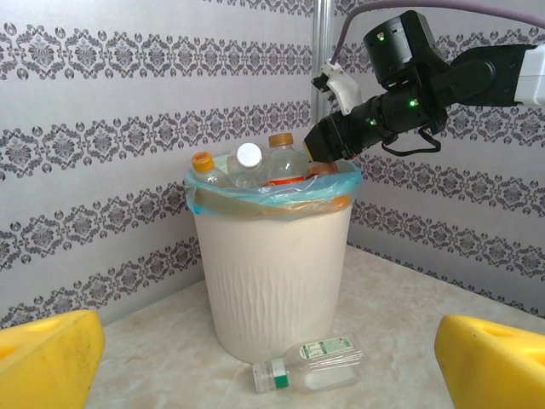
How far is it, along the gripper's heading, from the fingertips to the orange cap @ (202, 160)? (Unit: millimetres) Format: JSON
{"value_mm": 388}
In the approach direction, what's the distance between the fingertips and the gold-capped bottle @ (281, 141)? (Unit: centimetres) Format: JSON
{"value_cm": 43.5}
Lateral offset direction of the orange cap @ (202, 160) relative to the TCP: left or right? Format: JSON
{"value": "left"}
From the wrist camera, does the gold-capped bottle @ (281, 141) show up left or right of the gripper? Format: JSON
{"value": "right"}
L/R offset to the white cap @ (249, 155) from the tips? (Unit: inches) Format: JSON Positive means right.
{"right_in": -1.0}
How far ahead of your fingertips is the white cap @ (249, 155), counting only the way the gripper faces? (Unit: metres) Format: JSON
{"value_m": 0.344}
